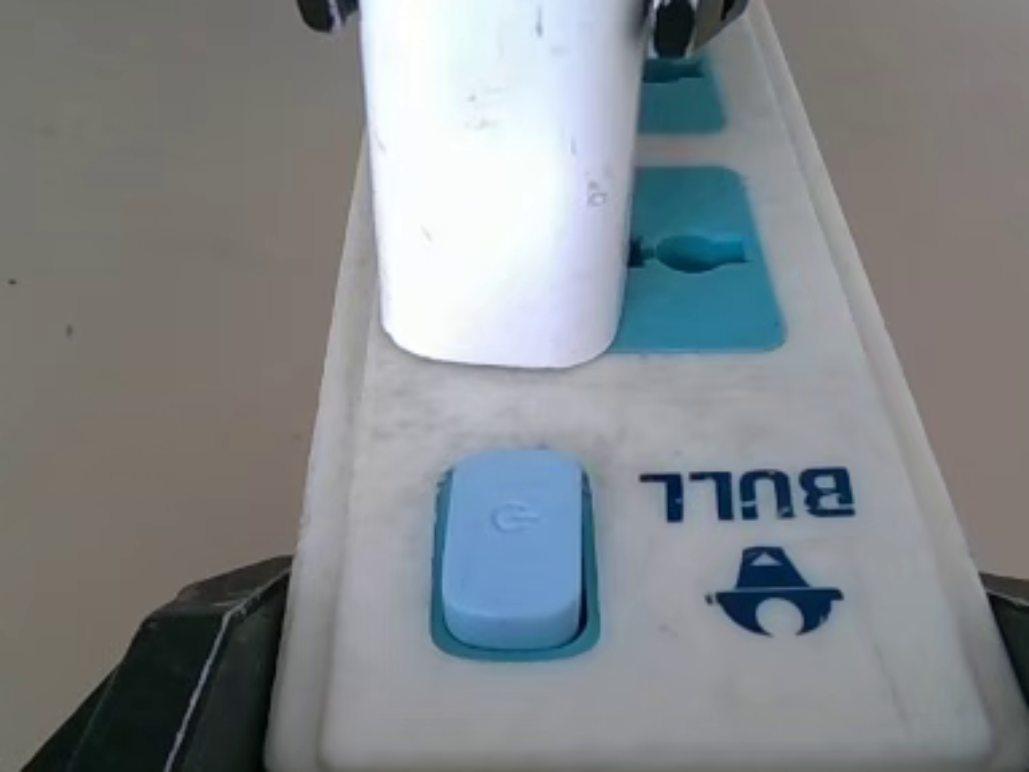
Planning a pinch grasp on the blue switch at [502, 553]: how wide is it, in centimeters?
1.2 centimeters
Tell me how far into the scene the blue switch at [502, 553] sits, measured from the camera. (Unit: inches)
3.2 inches
